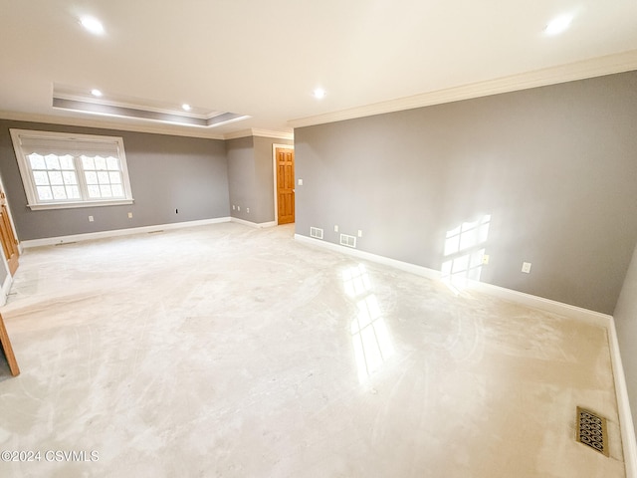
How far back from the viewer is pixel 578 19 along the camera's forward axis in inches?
65.8

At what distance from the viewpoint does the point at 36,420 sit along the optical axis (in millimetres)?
1514

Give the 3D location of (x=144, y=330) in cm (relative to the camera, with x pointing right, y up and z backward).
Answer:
(-162, -85, -240)

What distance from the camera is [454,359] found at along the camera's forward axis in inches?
81.0

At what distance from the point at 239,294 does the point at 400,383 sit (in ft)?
6.74

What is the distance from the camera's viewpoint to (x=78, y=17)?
1724 mm

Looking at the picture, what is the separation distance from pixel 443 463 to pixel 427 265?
8.74ft

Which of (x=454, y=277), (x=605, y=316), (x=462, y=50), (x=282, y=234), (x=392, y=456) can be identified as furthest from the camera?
(x=282, y=234)

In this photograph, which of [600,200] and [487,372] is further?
[600,200]

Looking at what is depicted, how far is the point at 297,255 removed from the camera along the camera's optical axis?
4582 millimetres

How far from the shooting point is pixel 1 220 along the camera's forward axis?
3.76 m

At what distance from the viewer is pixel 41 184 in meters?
4.80

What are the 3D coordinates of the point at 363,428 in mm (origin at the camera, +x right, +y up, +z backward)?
(264, -1105, -1494)

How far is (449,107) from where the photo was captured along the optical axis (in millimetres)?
3158

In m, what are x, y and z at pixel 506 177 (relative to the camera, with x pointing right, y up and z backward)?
(2.10, 0.68, -2.87)

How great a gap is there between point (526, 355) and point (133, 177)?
7290 mm

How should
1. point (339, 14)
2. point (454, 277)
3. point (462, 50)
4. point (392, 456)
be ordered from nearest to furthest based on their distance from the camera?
point (392, 456) < point (339, 14) < point (462, 50) < point (454, 277)

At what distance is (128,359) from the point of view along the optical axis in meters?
2.02

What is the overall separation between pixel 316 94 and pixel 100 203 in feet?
17.0

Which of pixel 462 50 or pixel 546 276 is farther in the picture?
pixel 546 276

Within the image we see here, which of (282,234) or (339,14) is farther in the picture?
(282,234)

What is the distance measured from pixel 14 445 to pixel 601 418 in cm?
336

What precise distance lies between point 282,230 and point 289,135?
8.08 feet
